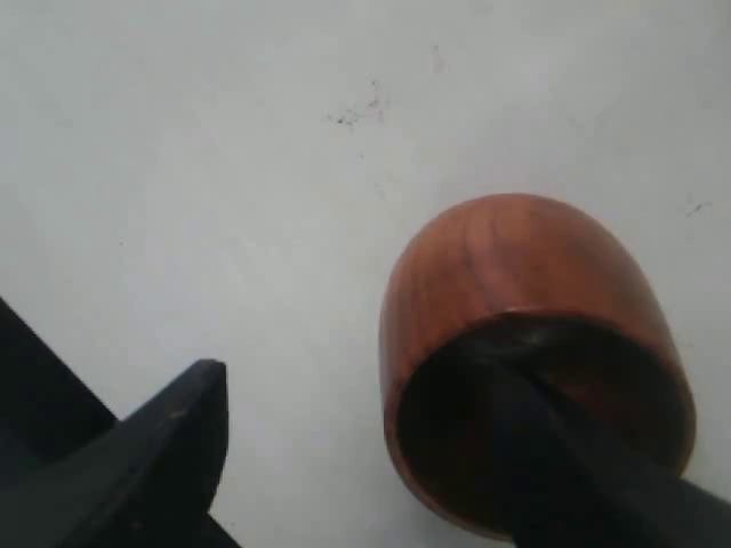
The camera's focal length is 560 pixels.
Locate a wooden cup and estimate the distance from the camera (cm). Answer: (514, 263), 12 centimetres
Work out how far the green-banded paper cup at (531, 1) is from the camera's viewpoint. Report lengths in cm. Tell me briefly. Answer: No green-banded paper cup in view, so I can't say.
